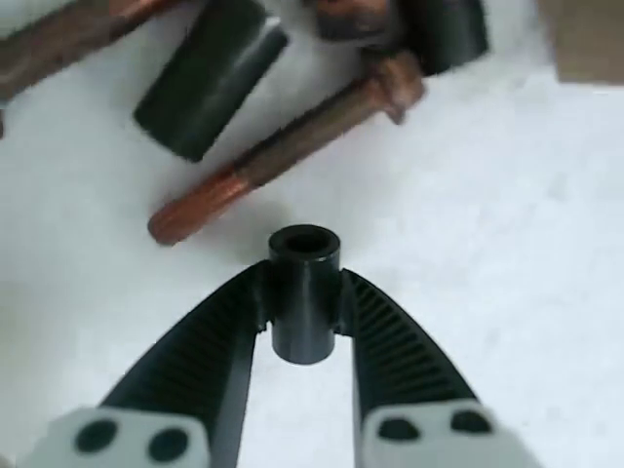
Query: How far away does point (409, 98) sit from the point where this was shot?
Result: Roughly 11.0 cm.
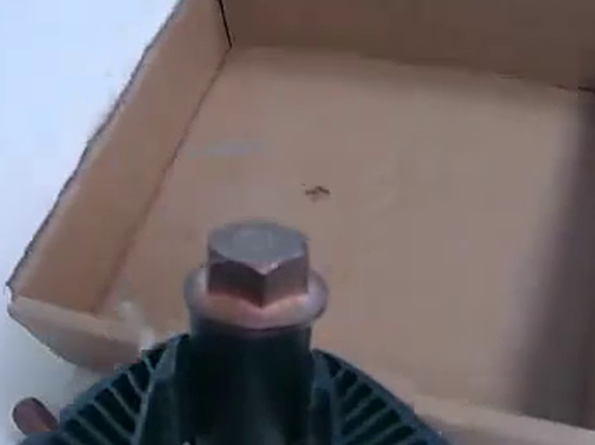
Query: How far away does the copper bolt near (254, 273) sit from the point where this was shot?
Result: Roughly 10.6 cm.
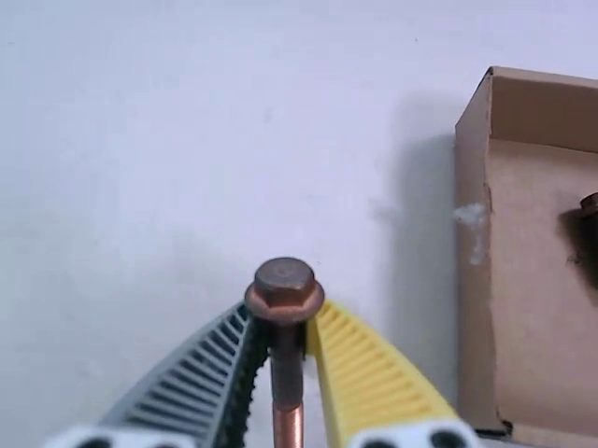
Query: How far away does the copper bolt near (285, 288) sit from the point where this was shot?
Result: Roughly 11.2 cm.
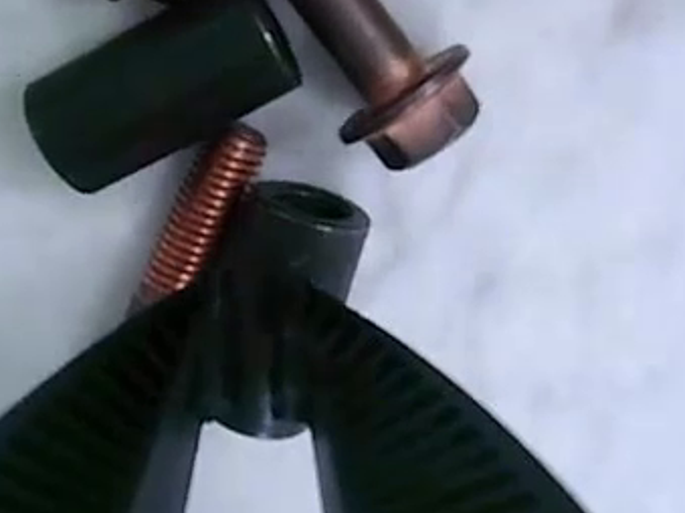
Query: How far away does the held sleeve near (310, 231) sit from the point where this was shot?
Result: Roughly 12.1 cm.
